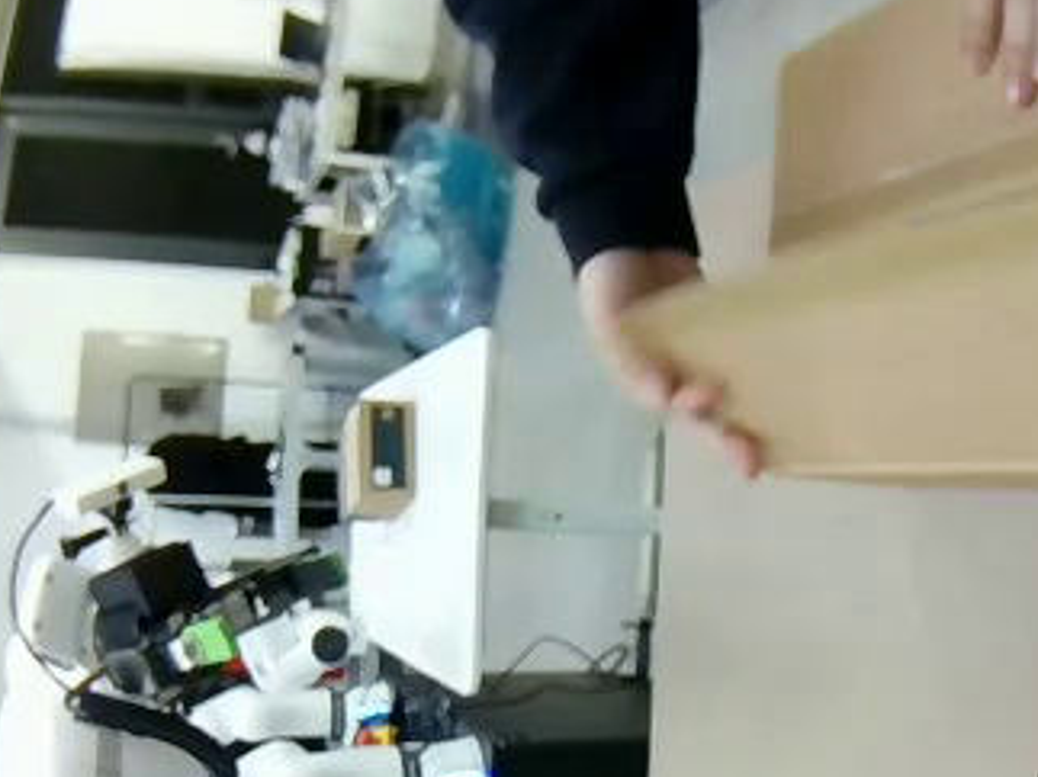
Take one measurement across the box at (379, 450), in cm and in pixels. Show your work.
Actual size ≈ 20.7 cm
Edge pixels: (379, 402), (379, 518)
Size in pixels = 518 − 402 = 116 px
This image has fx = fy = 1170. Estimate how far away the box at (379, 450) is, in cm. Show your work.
Distance = focal length × actual size ÷ size in pixels = 1170 × 20.7 ÷ 116 = 208.8 cm
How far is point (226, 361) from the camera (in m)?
4.394
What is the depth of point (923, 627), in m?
0.691
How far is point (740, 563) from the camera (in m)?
0.898
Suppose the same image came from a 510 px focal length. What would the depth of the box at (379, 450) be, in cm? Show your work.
Distance = focal length × actual size ÷ size in pixels = 510 × 20.7 ÷ 116 = 91.0 cm
